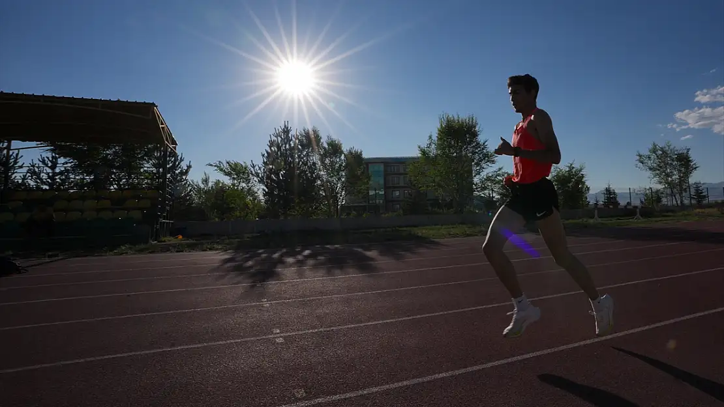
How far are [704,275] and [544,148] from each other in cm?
586

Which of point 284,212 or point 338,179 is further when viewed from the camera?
point 338,179

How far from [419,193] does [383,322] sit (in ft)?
148

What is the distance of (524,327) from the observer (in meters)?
3.32

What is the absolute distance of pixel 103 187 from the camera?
2483cm

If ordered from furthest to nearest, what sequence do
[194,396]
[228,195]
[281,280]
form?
[228,195]
[281,280]
[194,396]

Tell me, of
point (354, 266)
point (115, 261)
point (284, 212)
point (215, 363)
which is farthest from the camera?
point (284, 212)

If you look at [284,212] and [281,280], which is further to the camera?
[284,212]

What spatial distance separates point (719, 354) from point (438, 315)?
2382 mm

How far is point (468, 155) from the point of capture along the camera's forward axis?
4669 centimetres

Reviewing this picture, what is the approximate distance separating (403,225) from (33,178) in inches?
1040

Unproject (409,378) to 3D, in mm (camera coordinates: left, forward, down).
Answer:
(-322, 2768, 1196)

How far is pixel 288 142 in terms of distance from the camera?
120ft

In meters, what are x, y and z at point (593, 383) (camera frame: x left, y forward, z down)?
(-1.49, 2.62, 1.16)

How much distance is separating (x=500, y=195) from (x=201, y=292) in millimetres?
48664

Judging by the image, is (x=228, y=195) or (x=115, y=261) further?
(x=228, y=195)

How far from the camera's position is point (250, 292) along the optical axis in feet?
20.8

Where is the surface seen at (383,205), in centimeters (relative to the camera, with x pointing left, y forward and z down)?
(-403, 7719, 37)

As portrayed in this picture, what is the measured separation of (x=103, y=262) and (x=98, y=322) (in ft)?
27.5

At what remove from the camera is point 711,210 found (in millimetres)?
40938

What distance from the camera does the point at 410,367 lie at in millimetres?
2977

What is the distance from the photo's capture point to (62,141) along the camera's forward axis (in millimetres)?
22125

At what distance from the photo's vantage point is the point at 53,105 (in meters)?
17.3
